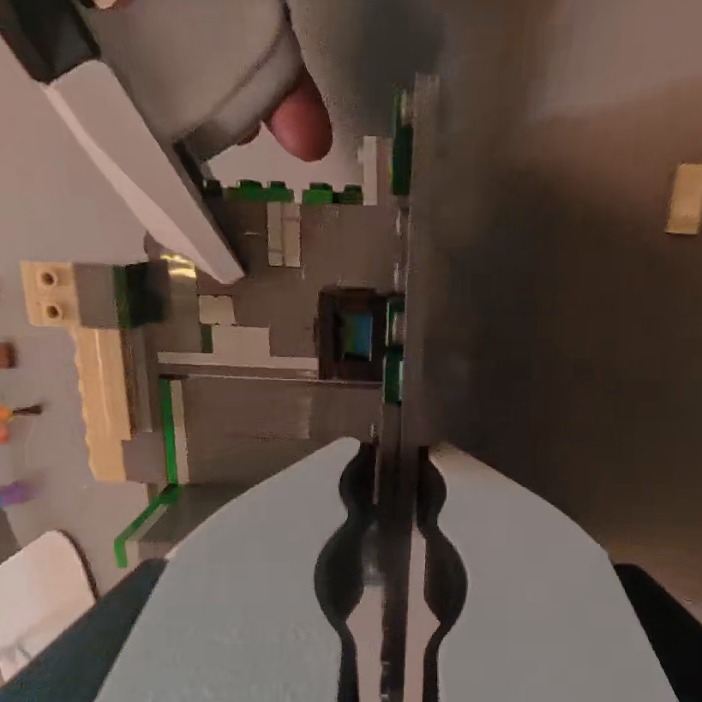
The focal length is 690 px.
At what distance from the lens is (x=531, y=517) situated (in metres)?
0.10

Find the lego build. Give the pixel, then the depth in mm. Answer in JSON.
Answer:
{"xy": [253, 352], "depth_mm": 202}

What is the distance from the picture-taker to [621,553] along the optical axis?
0.19m

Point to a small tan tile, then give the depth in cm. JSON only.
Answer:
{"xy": [689, 201], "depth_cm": 17.7}

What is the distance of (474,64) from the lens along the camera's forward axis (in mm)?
225

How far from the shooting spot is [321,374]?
19.6 cm

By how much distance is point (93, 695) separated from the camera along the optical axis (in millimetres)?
70

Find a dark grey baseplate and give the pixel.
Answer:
(411, 245)

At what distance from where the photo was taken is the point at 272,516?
0.10 m
